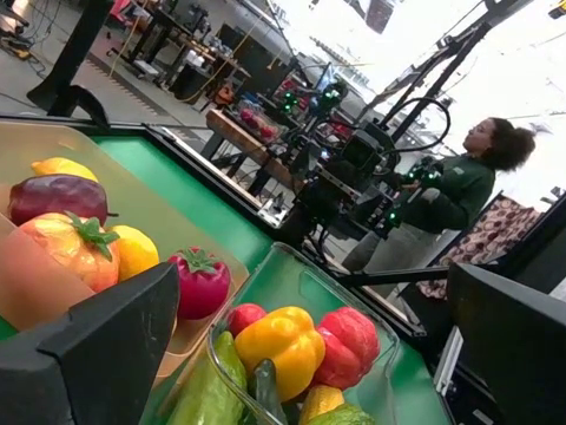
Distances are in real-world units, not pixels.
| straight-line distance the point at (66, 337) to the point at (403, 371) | 676 mm |
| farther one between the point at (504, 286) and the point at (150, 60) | the point at (150, 60) |
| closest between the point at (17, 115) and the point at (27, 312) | the point at (27, 312) |
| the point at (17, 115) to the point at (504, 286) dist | 556 mm |
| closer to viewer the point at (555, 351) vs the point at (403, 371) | the point at (555, 351) |
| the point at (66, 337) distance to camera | 63 mm |
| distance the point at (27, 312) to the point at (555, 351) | 286 mm |
